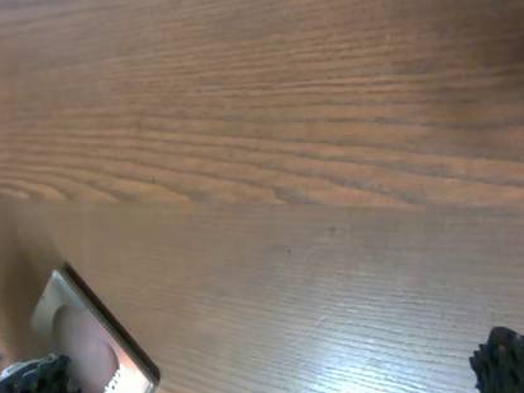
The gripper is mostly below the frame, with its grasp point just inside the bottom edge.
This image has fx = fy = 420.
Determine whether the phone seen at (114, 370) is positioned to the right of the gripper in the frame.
No
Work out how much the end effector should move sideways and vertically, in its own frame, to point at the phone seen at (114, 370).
13.5 centimeters left, then 20.7 centimeters down
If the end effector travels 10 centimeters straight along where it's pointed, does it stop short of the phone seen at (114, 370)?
Yes
